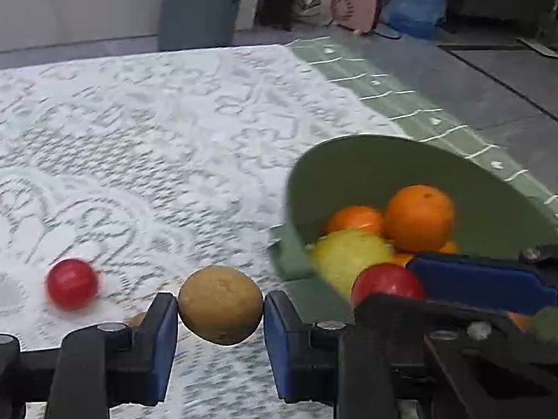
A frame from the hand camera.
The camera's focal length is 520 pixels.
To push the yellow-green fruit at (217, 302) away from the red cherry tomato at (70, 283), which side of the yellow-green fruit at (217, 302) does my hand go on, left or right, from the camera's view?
left
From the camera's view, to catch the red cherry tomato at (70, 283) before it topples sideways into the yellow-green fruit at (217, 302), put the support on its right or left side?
right
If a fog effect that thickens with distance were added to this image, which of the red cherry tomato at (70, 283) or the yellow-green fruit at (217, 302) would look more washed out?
the red cherry tomato
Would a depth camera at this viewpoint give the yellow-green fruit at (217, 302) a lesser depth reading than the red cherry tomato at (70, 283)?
yes
